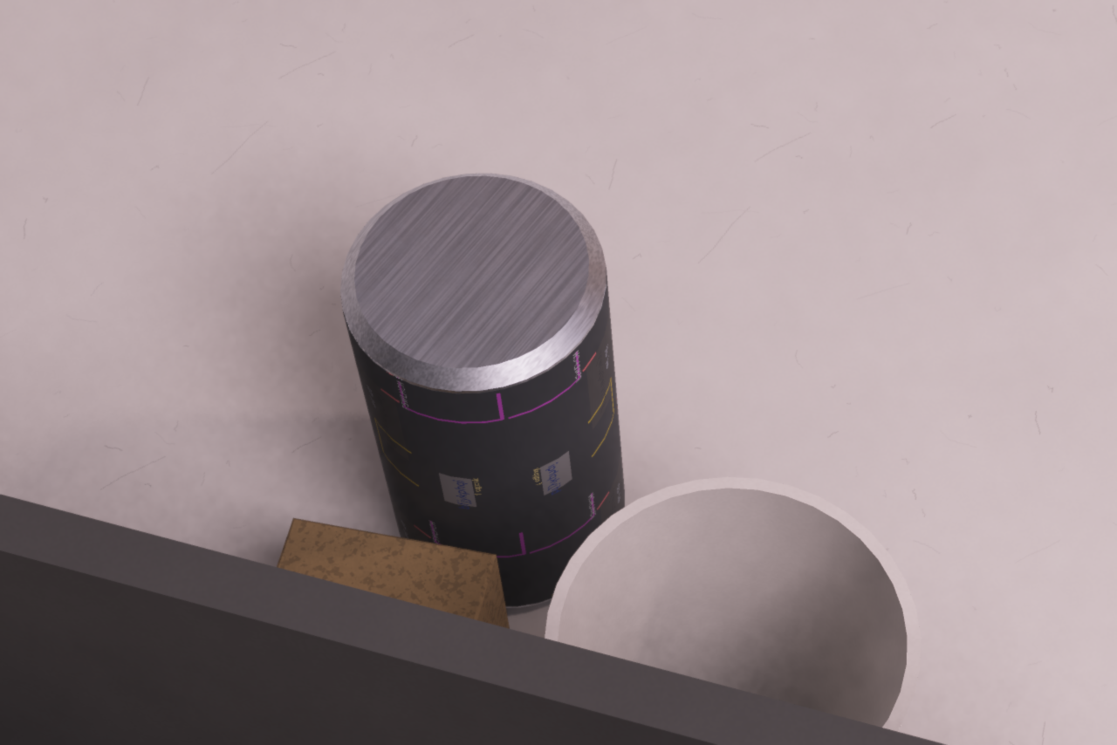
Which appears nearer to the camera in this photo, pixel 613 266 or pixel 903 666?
pixel 903 666

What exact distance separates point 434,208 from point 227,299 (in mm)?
158

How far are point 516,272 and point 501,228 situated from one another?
14mm

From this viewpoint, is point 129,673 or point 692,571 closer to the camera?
point 129,673

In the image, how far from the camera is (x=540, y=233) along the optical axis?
0.567 m

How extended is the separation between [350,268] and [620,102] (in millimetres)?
202

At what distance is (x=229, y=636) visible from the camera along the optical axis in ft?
1.357

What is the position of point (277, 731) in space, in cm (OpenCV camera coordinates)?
(-5.5, 7.0, 44.7)

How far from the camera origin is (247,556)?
66.2 centimetres

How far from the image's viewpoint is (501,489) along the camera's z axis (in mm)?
588

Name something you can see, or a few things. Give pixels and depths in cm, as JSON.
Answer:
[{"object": "can", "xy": [489, 372], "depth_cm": 54.7}]

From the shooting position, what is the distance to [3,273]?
724 mm

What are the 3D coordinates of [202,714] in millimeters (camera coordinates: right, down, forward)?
(-71, 68, 453)

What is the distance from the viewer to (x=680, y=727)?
387mm

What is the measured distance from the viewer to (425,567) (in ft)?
1.977

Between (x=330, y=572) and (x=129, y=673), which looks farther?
(x=330, y=572)

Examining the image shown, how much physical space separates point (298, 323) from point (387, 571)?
0.129 meters

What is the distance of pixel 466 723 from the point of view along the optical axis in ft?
1.353
